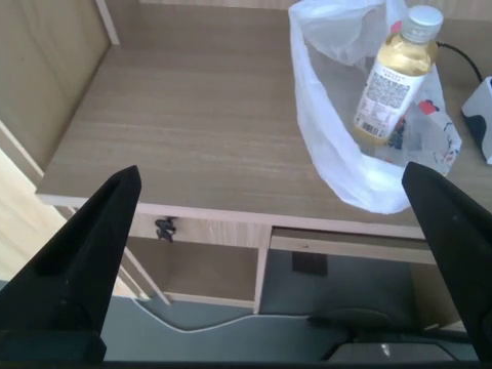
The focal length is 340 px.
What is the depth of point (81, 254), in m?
0.087
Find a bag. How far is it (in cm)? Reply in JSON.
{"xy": [342, 29], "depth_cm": 53.4}
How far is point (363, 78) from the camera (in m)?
0.569
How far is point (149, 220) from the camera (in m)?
0.497
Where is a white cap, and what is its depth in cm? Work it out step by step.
Location: (424, 19)
Endpoints: (407, 16), (438, 32)
Span in pixels = √((438 − 407)² + (32 − 16)²) = 35 px
Physical span ≈ 3.7 cm
Distance = focal length × physical span ÷ span in pixels = 340 × 3.7 ÷ 35 = 35.9 cm
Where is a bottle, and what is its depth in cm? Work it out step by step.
Location: (408, 50)
Endpoints: (375, 62), (418, 88)
Span in pixels = √((418 − 375)² + (88 − 62)²) = 50 px
Physical span ≈ 6.0 cm
Distance = focal length × physical span ÷ span in pixels = 340 × 6.0 ÷ 50 = 40.8 cm
